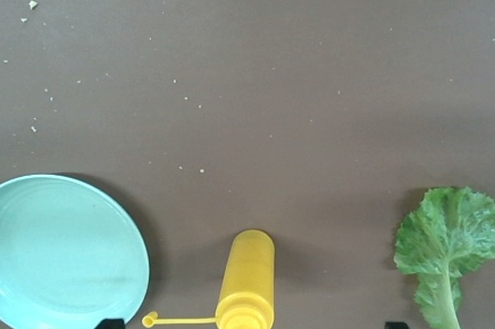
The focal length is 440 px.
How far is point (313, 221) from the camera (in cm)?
47.8
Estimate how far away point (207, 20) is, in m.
0.42
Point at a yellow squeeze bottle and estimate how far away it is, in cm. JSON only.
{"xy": [245, 283], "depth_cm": 36.9}
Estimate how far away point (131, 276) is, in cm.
48.6
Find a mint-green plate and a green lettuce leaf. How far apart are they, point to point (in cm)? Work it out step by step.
Mint-green plate: pixel (52, 256), depth ≈ 48.5 cm
Green lettuce leaf: pixel (450, 244), depth ≈ 46.0 cm
Offset in the image plane ≈ 43.2 cm
Depth offset = 48.5 − 46.0 = 2.5 cm
Straight-line distance = √(offset in the image plane² + depth offset²) = √(43.2² + 2.5²) = 43.3 cm
